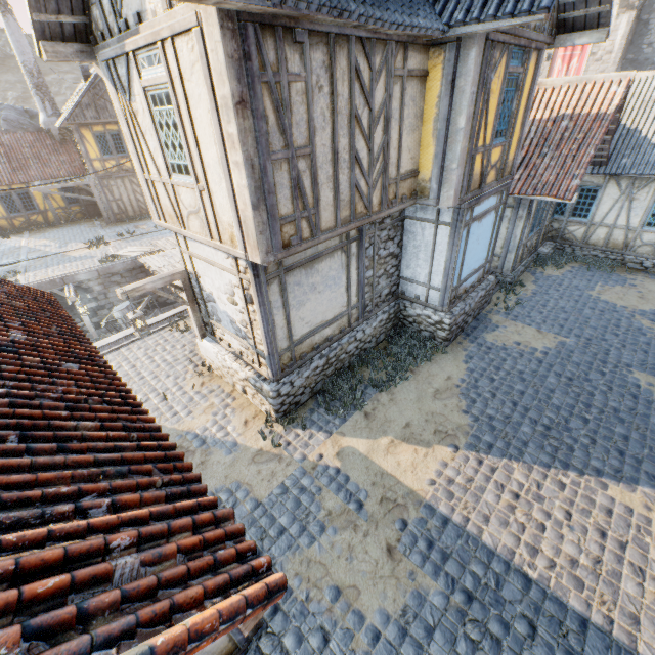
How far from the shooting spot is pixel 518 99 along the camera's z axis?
7980 millimetres

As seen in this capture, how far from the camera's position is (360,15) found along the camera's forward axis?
427cm

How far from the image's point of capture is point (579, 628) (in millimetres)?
4438

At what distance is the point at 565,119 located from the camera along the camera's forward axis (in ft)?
33.8

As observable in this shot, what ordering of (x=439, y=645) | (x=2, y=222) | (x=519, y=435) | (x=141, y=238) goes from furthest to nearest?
(x=2, y=222) > (x=141, y=238) > (x=519, y=435) > (x=439, y=645)

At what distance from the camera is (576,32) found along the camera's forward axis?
7.85m

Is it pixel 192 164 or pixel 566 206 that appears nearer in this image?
pixel 192 164

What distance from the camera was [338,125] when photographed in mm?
5289

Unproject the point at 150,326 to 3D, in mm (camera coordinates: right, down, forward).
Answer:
(-6060, -18, 11242)

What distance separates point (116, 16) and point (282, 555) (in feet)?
29.3

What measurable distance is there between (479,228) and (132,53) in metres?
8.25

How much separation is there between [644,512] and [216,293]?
29.6 feet

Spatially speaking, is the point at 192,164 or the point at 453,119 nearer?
the point at 192,164

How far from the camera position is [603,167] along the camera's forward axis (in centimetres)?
1240

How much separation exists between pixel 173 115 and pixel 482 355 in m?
8.90

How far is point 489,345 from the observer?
9.57 metres

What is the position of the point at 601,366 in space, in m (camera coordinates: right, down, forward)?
(7.18, 1.03, 8.59)

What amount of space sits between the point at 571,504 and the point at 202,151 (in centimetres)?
851

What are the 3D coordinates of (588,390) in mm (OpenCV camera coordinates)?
(6344, 1527, 7945)

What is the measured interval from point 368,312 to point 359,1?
6.25 metres

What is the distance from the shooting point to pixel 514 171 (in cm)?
958

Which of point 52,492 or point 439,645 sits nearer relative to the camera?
point 52,492

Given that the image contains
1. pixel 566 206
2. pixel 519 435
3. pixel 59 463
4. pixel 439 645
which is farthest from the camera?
pixel 566 206
